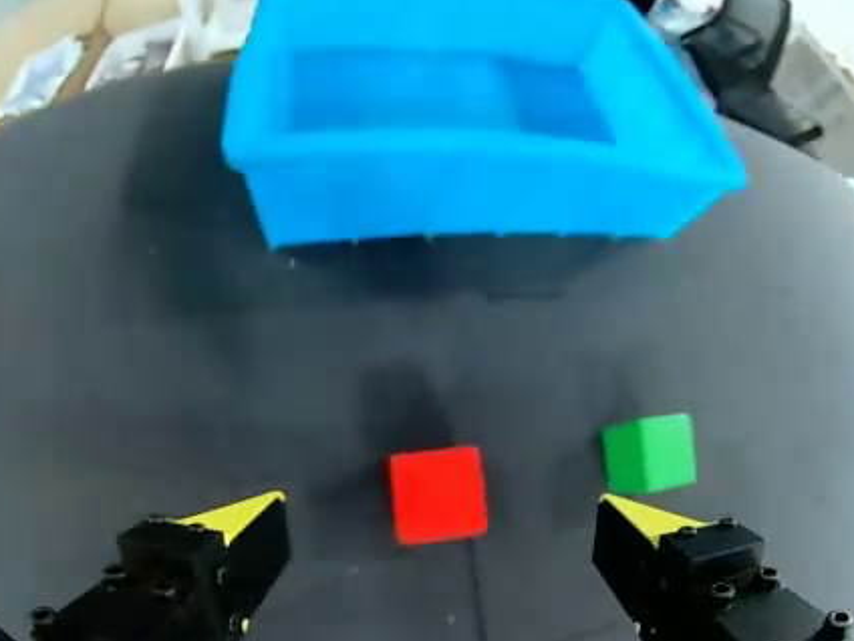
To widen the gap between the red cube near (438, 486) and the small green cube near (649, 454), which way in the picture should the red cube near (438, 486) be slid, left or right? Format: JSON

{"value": "left"}

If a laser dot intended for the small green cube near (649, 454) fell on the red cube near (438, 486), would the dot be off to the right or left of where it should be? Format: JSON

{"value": "left"}

